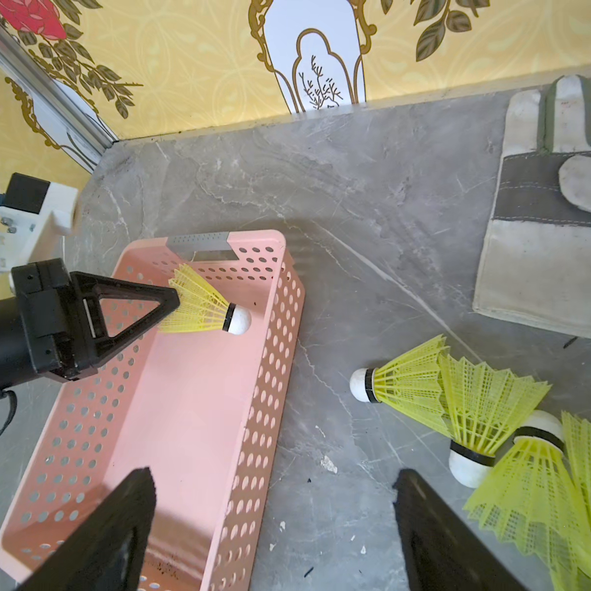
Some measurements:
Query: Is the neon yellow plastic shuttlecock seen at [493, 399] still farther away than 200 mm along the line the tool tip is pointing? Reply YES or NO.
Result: NO
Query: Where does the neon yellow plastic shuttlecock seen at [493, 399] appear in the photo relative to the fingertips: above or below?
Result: Above
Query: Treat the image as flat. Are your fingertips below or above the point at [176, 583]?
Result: Above
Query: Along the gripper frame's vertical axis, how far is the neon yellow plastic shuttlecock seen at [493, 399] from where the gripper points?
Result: 6.5 cm down
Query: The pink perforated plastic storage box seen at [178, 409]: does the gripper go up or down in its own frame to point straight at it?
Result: Down
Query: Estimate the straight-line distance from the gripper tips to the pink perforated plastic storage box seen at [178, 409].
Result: About 28.9 cm
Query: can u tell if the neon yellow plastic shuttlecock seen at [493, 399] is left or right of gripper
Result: Right
